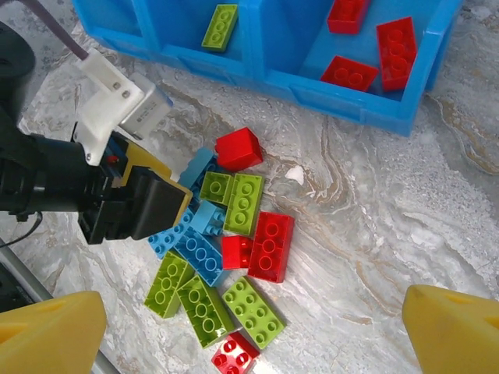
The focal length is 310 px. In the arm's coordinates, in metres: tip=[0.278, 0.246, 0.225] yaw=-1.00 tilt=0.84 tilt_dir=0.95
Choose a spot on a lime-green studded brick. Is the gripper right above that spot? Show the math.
Lime-green studded brick: pixel (224, 19)
Going straight down, the gripper lands at: (341, 292)
Error right in the picture ≈ -0.106 m
Error up in the picture ≈ 0.339 m
Picture right, in the arm's axes = (cos(yaw), sin(yaw)) = (cos(-1.00), sin(-1.00)) = (0.540, -0.841)
Picture up, in the arm's axes = (-sin(yaw), cos(yaw)) = (0.841, 0.540)
Move = error right × picture right + error up × picture up = -0.106 × (0.540, -0.841) + 0.339 × (0.841, 0.540) = (0.228, 0.272) m
Target = tip + move = (0.278, 0.246) + (0.228, 0.272) = (0.506, 0.518) m
Length of the move = √(0.228² + 0.272²) = 0.355 m
Lined up (within 0.02 m)? 0.355 ≥ 0.02, so no
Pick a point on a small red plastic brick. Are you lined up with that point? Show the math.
Small red plastic brick: pixel (398, 46)
Going straight down, the gripper lands at: (341, 292)
Error right in the picture ≈ 0.082 m
Error up in the picture ≈ 0.218 m
Picture right, in the arm's axes = (cos(yaw), sin(yaw)) = (cos(-1.00), sin(-1.00)) = (0.540, -0.841)
Picture up, in the arm's axes = (-sin(yaw), cos(yaw)) = (0.841, 0.540)
Move = error right × picture right + error up × picture up = 0.082 × (0.540, -0.841) + 0.218 × (0.841, 0.540) = (0.228, 0.049) m
Target = tip + move = (0.278, 0.246) + (0.228, 0.049) = (0.506, 0.295) m
Length of the move = √(0.228² + 0.049²) = 0.233 m
Lined up (within 0.02 m)? 0.233 ≥ 0.02, so no
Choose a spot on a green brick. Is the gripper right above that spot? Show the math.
Green brick: pixel (255, 315)
Going straight down, the gripper lands at: (341, 292)
Error right in the picture ≈ -0.081 m
Error up in the picture ≈ -0.019 m
Picture right, in the arm's axes = (cos(yaw), sin(yaw)) = (cos(-1.00), sin(-1.00)) = (0.540, -0.841)
Picture up, in the arm's axes = (-sin(yaw), cos(yaw)) = (0.841, 0.540)
Move = error right × picture right + error up × picture up = -0.081 × (0.540, -0.841) + (-0.019) × (0.841, 0.540) = (-0.060, 0.058) m
Target = tip + move = (0.278, 0.246) + (-0.060, 0.058) = (0.218, 0.304) m
Length of the move = √((-0.060)² + 0.058²) = 0.083 m
Lined up (within 0.02 m)? 0.083 ≥ 0.02, so no
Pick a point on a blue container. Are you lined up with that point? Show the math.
Blue container: pixel (281, 48)
Going straight down, the gripper lands at: (341, 292)
Error right in the picture ≈ -0.023 m
Error up in the picture ≈ 0.230 m
Picture right, in the arm's axes = (cos(yaw), sin(yaw)) = (cos(-1.00), sin(-1.00)) = (0.540, -0.841)
Picture up, in the arm's axes = (-sin(yaw), cos(yaw)) = (0.841, 0.540)
Move = error right × picture right + error up × picture up = -0.023 × (0.540, -0.841) + 0.230 × (0.841, 0.540) = (0.181, 0.144) m
Target = tip + move = (0.278, 0.246) + (0.181, 0.144) = (0.459, 0.390) m
Length of the move = √(0.181² + 0.144²) = 0.231 m
Lined up (within 0.02 m)? 0.231 ≥ 0.02, so no
